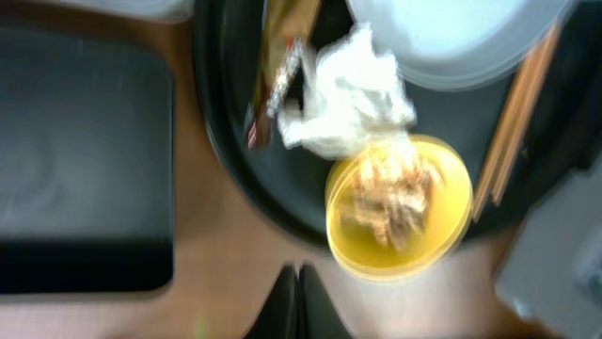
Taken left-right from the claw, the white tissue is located 1.5 inches right.
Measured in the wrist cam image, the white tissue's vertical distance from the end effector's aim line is 0.6 inches up.
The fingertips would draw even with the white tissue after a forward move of 5.2 inches.
